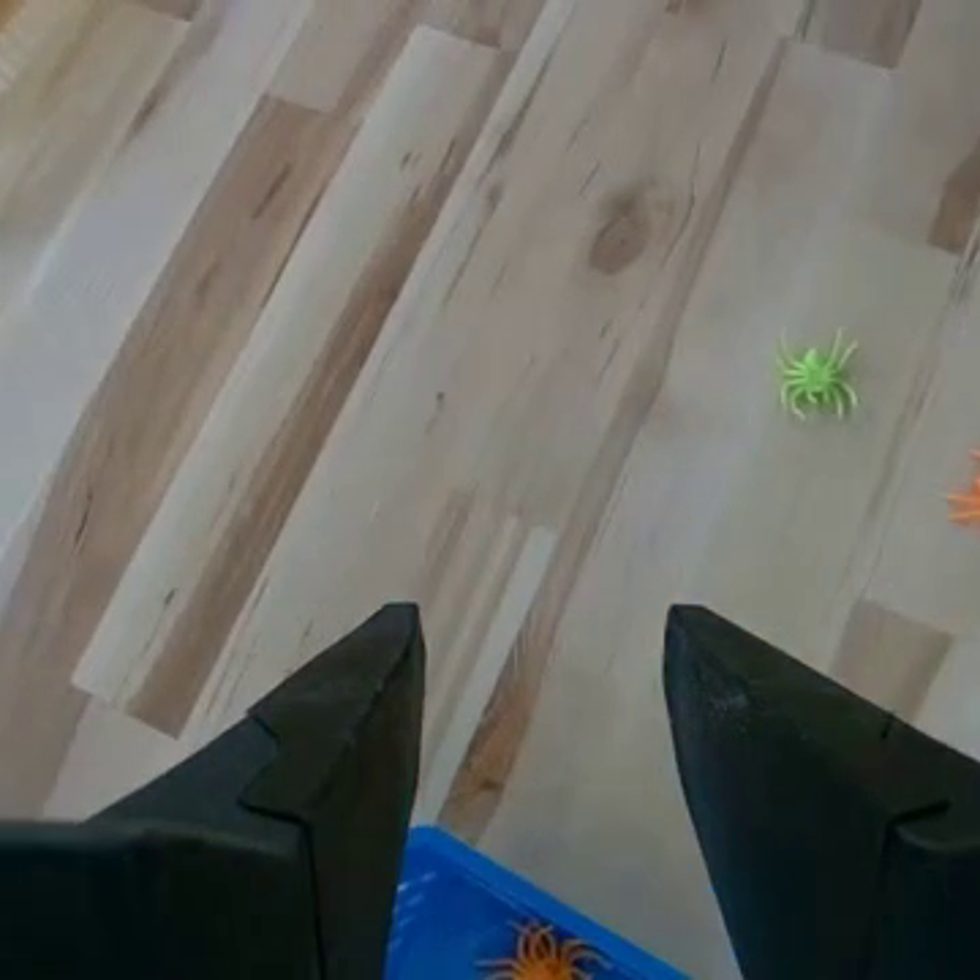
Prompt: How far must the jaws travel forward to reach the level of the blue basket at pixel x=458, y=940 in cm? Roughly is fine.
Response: 11

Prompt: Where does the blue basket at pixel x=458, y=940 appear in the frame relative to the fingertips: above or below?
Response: below

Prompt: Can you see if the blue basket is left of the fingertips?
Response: yep

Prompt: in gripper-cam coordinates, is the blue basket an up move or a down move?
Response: down

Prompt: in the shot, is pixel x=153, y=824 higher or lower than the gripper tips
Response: lower

